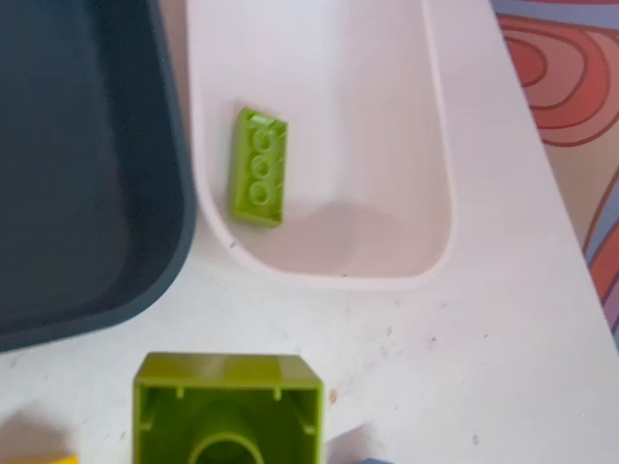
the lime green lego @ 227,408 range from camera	0.074 m
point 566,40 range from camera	0.534 m
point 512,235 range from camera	0.434 m
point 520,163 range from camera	0.468 m
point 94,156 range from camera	0.226 m
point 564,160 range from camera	0.557 m
